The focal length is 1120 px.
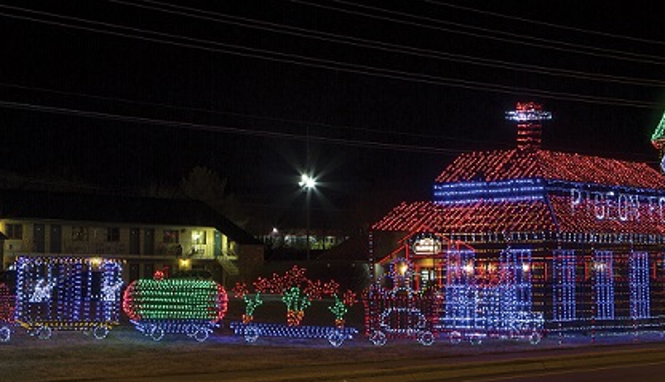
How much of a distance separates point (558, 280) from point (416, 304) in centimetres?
424

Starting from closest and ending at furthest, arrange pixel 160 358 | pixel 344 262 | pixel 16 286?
pixel 160 358 → pixel 16 286 → pixel 344 262

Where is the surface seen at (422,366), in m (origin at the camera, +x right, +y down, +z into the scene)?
(1.83, 3.57, 22.92)

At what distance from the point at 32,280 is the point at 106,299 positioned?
209 cm

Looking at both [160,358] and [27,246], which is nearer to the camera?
[160,358]

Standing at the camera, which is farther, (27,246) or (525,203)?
(27,246)

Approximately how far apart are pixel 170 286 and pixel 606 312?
526 inches

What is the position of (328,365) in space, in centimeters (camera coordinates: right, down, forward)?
(-8, 354, 2284)

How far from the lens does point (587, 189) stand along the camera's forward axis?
32.6m

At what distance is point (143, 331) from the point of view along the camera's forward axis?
31.9 meters

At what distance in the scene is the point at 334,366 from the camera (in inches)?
884

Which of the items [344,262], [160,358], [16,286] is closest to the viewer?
[160,358]

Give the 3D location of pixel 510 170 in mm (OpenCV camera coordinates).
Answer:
(5146, -600, 32702)

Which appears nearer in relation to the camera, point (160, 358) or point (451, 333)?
point (160, 358)

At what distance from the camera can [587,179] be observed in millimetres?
32813

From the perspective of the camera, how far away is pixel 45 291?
100ft

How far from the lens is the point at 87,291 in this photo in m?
31.3

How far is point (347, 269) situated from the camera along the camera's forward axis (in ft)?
230

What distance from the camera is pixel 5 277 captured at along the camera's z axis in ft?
146

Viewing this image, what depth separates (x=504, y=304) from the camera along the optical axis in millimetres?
32127

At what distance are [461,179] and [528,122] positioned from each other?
2.64 metres

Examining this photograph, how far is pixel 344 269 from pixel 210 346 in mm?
42302

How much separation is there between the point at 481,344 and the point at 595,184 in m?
6.53
